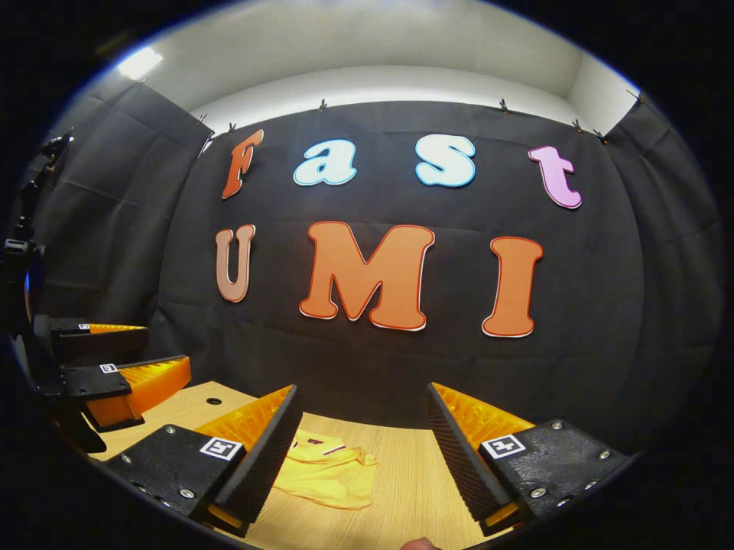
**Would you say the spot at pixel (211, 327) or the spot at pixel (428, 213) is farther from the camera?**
spot at pixel (211, 327)

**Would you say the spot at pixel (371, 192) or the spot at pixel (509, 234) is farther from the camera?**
spot at pixel (371, 192)

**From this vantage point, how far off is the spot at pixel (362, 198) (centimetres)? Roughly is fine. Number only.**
75

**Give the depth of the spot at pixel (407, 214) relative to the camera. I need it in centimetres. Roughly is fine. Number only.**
71

